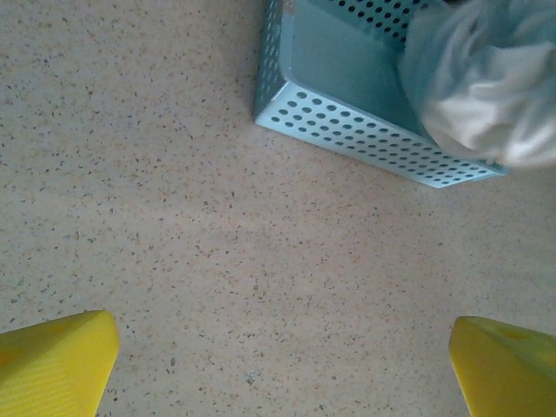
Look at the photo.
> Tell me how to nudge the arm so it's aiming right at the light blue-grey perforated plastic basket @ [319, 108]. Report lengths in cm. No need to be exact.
3 cm to the right, 2 cm up
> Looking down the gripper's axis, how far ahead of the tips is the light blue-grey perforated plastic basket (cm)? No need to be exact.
23 cm
